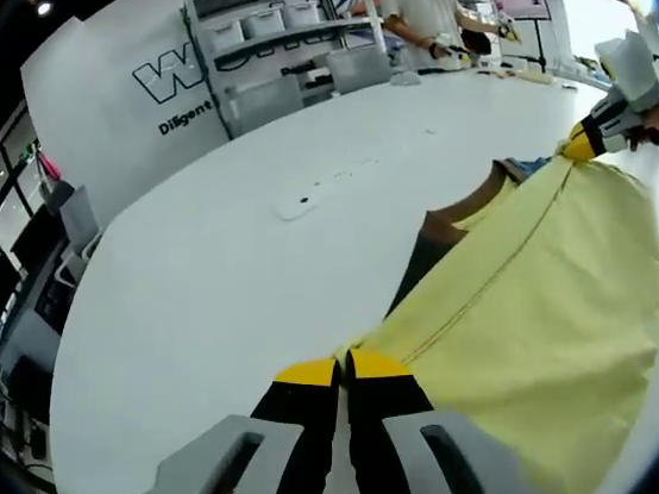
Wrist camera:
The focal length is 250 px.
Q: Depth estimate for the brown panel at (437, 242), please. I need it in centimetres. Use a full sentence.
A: Along the camera's viewing axis, the brown panel at (437, 242) is 16.5 centimetres out.
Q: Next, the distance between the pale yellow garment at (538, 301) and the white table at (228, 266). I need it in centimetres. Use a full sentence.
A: The 3D distance between the pale yellow garment at (538, 301) and the white table at (228, 266) comes to 24.6 centimetres.
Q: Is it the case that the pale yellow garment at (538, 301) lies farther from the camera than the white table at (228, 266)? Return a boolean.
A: false
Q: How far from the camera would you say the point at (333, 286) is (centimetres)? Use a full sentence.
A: Relative to the camera, the point at (333, 286) sits at a depth of 17.5 centimetres.
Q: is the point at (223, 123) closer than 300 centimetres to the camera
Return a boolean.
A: true
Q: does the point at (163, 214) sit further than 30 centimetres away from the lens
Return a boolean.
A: true
